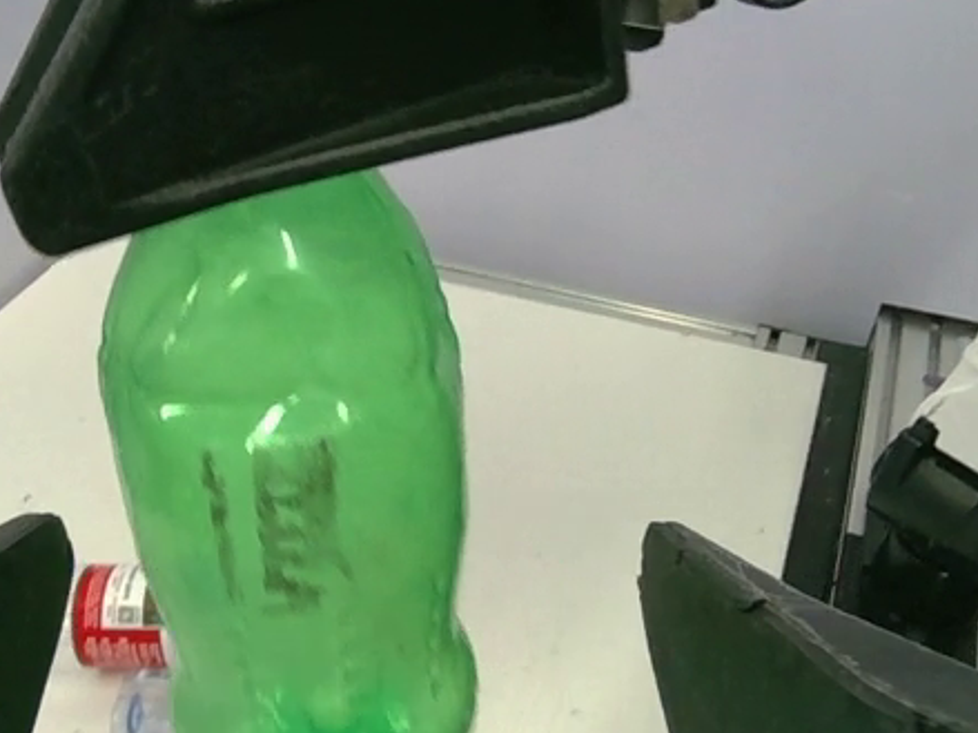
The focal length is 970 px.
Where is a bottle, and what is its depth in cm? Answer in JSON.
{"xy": [281, 359], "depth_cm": 13.2}
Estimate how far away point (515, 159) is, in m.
0.861
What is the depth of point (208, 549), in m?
0.142
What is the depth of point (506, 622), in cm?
61.2
